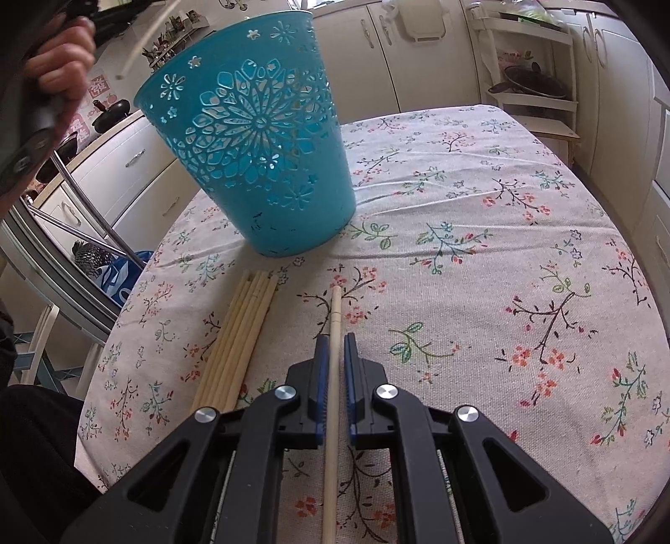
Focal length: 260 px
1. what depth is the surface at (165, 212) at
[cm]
107.7 cm
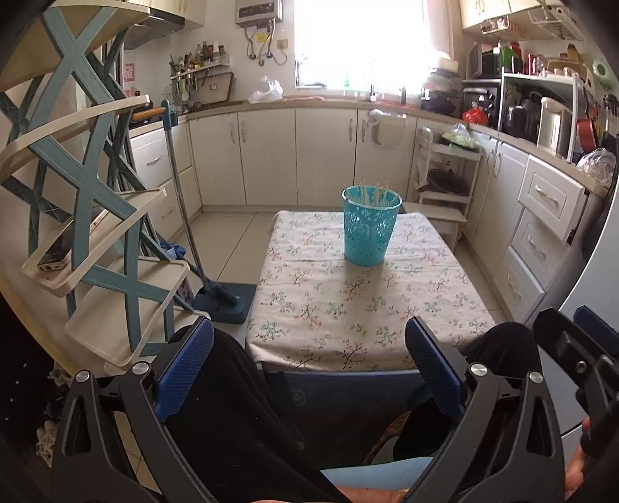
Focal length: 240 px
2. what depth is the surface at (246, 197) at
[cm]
164.2 cm
